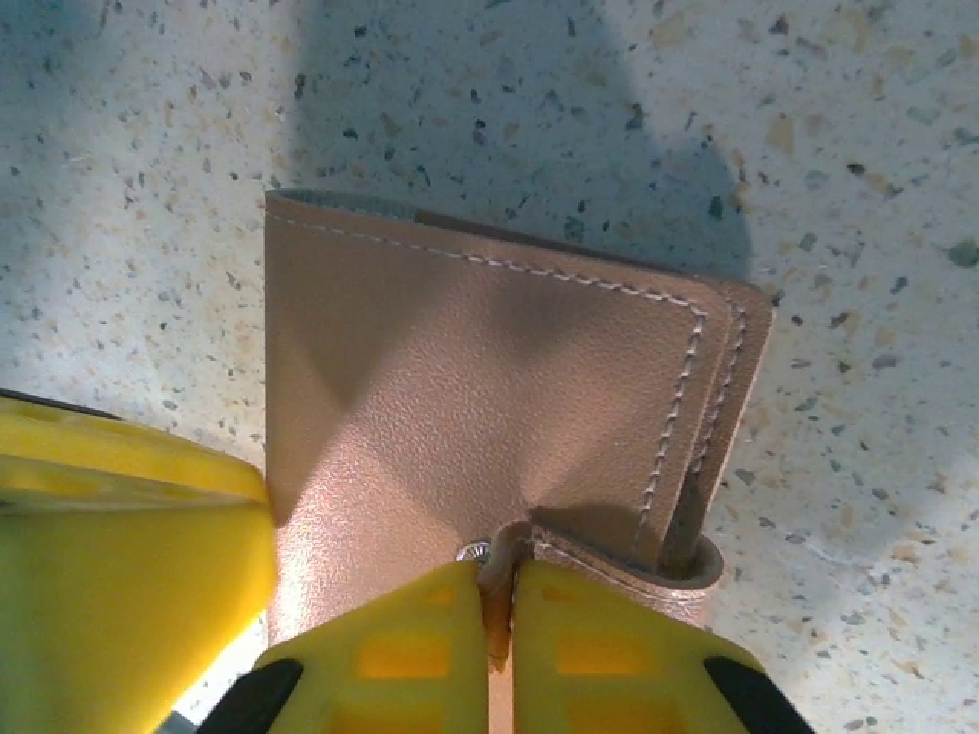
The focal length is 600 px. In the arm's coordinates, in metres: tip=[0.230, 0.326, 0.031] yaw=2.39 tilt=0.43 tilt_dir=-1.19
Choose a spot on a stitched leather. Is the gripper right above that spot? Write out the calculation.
Stitched leather: pixel (459, 383)
Where the gripper would land: (543, 528)
Gap right in the image: about -0.008 m
Gap up in the image: about 0.032 m
Image right, in the arm's axes = (cos(yaw), sin(yaw)) = (cos(2.39), sin(2.39)) = (-0.731, 0.683)
Image up, in the arm's axes = (-sin(yaw), cos(yaw)) = (-0.683, -0.731)
Move = gap right * image right + gap up * image up = -0.008 * (-0.731, 0.683) + 0.032 * (-0.683, -0.731) = (-0.016, -0.029) m
Goal = tip + move = (0.230, 0.326) + (-0.016, -0.029) = (0.214, 0.297) m
Distance to move = sqrt((-0.016)^2 + (-0.029)^2) = 0.033 m
Lined up (within 0.02 m)? 0.033 >= 0.02, so no
